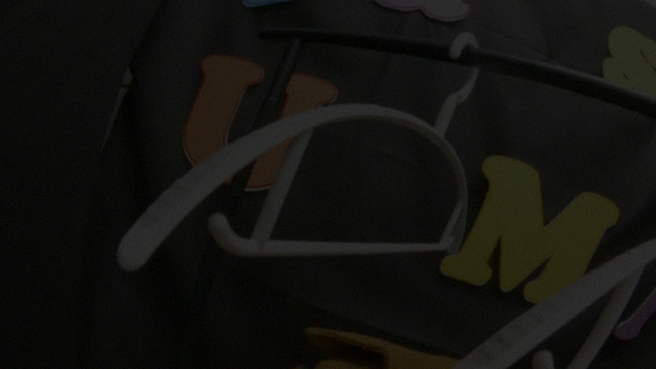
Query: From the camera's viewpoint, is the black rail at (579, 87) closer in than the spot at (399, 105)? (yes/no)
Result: Yes
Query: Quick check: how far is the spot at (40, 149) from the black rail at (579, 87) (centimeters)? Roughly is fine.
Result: 86
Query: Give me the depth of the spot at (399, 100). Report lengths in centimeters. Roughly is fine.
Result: 70
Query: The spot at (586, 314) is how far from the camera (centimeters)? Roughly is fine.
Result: 61
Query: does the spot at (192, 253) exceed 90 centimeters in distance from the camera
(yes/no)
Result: No
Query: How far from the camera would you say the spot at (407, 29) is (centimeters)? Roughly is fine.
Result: 71
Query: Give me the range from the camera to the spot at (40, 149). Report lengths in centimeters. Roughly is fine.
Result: 61
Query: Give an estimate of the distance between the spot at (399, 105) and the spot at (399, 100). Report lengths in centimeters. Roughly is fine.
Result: 1
